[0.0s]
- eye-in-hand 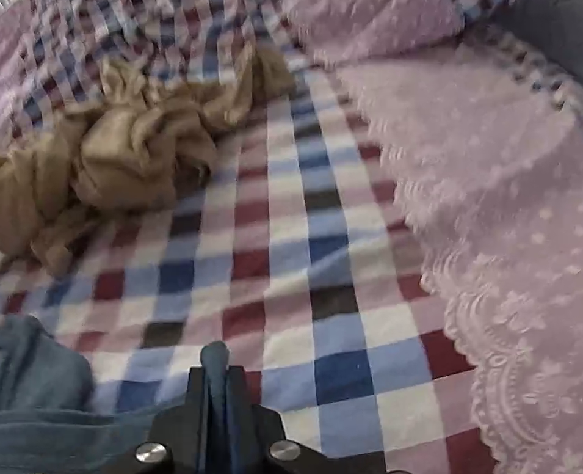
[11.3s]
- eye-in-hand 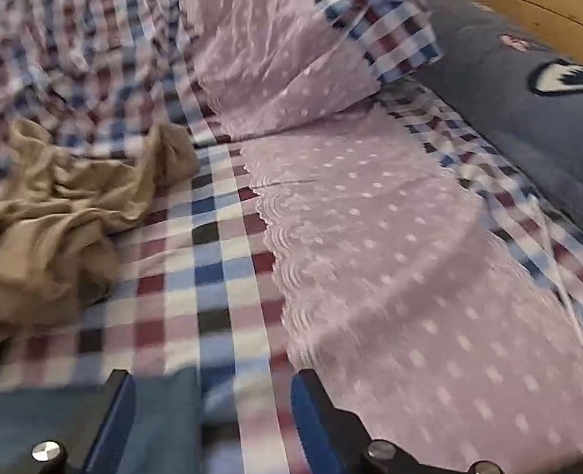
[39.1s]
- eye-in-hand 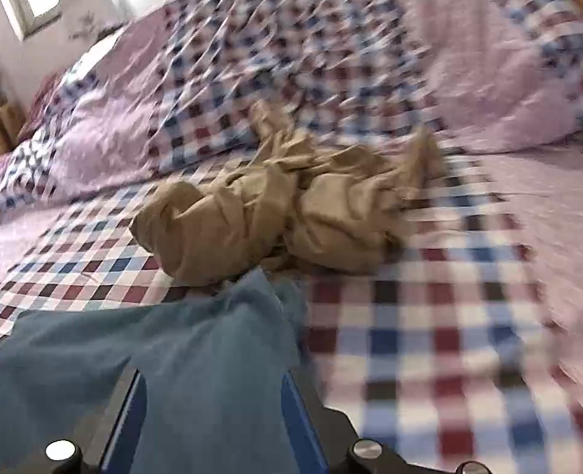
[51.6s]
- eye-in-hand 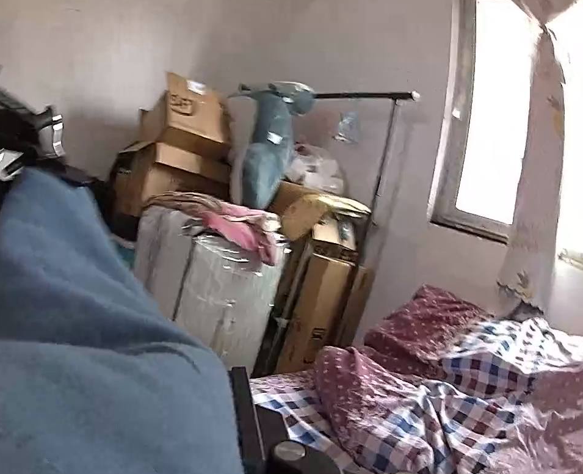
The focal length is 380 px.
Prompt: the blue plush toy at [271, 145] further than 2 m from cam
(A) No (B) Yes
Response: (A) No

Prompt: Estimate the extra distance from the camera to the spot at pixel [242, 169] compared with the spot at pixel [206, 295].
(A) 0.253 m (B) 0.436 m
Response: (A) 0.253 m

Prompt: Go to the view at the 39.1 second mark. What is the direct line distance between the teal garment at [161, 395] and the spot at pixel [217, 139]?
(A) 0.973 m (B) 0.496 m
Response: (B) 0.496 m

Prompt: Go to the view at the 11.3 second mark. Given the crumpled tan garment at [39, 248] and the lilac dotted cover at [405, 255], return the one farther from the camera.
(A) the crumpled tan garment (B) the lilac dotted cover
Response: (B) the lilac dotted cover

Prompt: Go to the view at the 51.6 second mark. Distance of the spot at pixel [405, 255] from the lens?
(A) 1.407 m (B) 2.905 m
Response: (A) 1.407 m

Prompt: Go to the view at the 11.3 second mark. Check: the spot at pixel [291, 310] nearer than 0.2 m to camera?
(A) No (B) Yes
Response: (A) No

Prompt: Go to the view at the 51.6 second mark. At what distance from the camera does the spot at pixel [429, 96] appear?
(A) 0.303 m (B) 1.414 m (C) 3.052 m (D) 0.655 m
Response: (B) 1.414 m

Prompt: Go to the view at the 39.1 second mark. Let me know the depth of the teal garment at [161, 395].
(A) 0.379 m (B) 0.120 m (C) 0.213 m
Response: (C) 0.213 m

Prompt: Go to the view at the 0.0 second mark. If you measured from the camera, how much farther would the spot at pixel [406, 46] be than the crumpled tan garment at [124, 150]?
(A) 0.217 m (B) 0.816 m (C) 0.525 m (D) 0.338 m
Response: (A) 0.217 m

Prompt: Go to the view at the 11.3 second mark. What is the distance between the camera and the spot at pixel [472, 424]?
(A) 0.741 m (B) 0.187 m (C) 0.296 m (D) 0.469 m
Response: (B) 0.187 m

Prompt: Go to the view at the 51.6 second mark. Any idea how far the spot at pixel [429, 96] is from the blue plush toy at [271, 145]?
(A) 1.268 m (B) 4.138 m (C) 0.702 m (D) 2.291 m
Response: (C) 0.702 m

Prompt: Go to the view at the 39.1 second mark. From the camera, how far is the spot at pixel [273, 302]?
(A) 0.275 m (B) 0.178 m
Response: (A) 0.275 m

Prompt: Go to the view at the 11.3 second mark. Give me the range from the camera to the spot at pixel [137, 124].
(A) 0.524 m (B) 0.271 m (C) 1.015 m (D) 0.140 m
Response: (A) 0.524 m

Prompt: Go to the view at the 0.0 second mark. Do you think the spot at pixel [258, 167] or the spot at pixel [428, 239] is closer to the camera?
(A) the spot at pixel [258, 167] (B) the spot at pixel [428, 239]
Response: (B) the spot at pixel [428, 239]

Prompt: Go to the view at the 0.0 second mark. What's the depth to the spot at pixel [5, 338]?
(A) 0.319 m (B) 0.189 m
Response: (B) 0.189 m

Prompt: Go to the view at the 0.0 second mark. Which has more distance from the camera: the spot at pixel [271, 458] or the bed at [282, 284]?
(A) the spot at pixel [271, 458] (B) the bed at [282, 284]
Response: (B) the bed at [282, 284]

